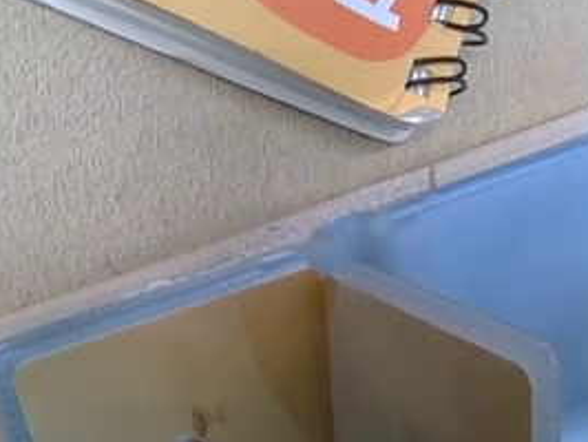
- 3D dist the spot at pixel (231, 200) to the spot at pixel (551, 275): 7.1 centimetres
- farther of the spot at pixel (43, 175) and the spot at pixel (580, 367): the spot at pixel (580, 367)
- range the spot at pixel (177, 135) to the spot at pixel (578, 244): 8.8 centimetres
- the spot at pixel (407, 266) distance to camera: 16.3 centimetres
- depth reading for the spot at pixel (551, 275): 17.8 centimetres
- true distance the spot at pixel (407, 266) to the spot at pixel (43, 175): 6.8 centimetres
